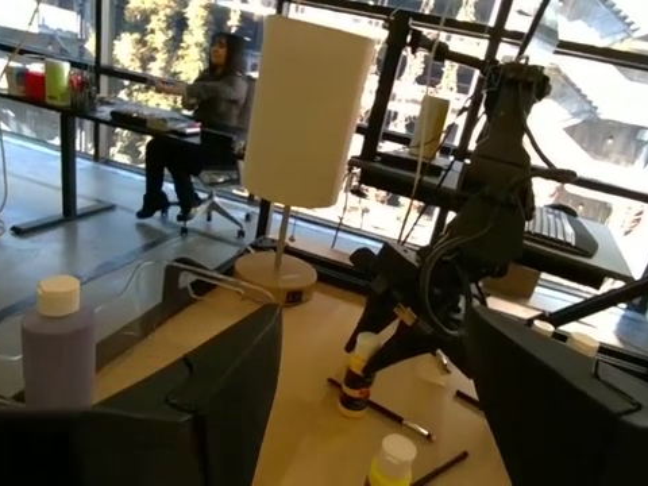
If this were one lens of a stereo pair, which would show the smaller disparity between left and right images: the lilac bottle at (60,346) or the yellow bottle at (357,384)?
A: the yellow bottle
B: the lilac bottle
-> A: the yellow bottle
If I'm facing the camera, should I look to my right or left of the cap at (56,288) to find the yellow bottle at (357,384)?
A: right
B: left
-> B: left
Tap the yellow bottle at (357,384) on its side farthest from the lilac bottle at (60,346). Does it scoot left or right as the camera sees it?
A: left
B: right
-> A: left
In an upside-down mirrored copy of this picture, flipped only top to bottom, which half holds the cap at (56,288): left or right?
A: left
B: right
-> A: left
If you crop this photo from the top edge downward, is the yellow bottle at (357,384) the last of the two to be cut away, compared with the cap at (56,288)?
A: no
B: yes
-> B: yes
